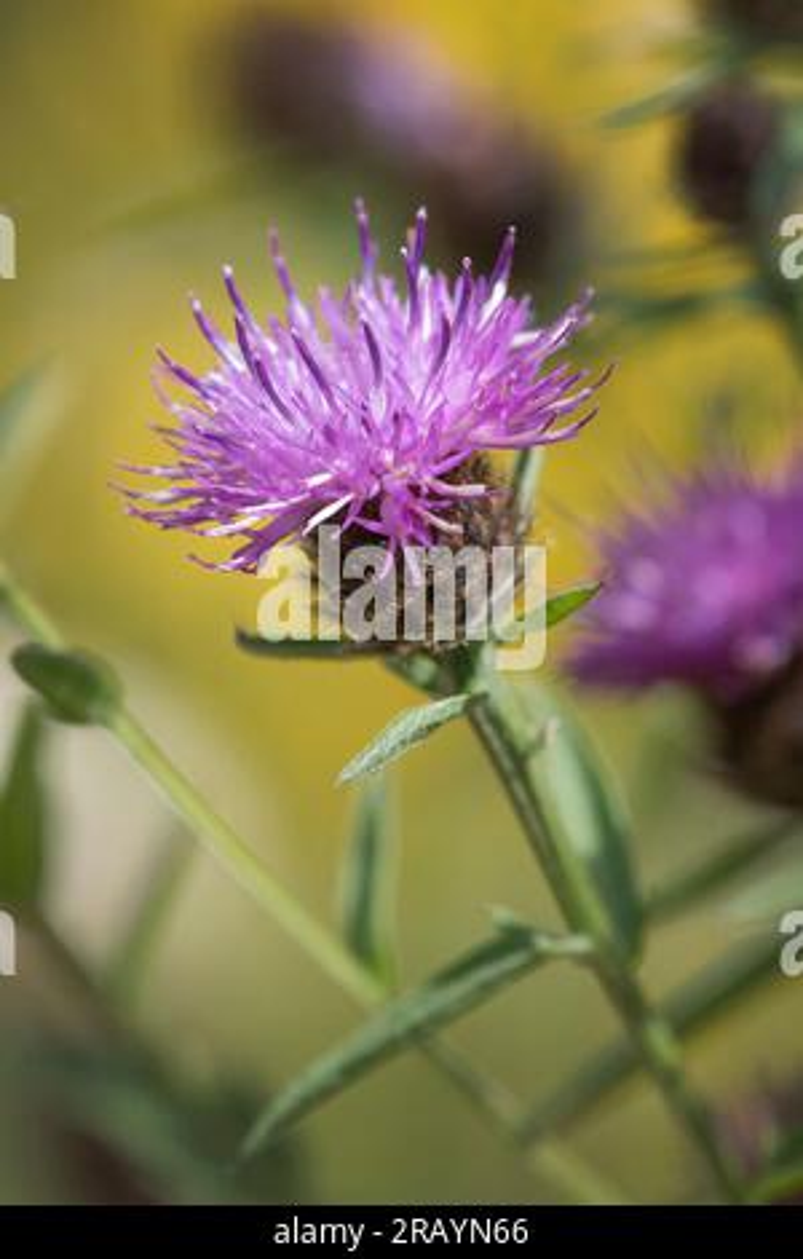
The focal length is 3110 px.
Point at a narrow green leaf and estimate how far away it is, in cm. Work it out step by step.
Location: (413, 1021)
Opposite edges: (244, 1142), (574, 936)
Size in pixels = √((574 - 244)² + (1142 - 936)²) = 389 px
Real size ≈ 2.7 cm
Distance = focal length · real size / size in pixels = 3110 · 2.7 / 389 = 21.6 cm
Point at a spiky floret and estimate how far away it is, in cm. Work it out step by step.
Location: (362, 403)
Opposite edges: (132, 494), (587, 317)
Size in pixels = √((587 - 132)² + (494 - 317)²) = 488 px
Real size ≈ 3.2 cm
Distance = focal length · real size / size in pixels = 3110 · 3.2 / 488 = 20.4 cm
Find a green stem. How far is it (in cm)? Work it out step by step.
Location: (590, 922)
Opposite edges: (483, 697), (729, 1196)
Size in pixels = √((729 - 483)² + (1196 - 697)²) = 556 px
Real size ≈ 3.9 cm
Distance = focal length · real size / size in pixels = 3110 · 3.9 / 556 = 21.8 cm
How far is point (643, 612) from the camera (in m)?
0.265
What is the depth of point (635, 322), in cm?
27.4
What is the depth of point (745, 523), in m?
0.271
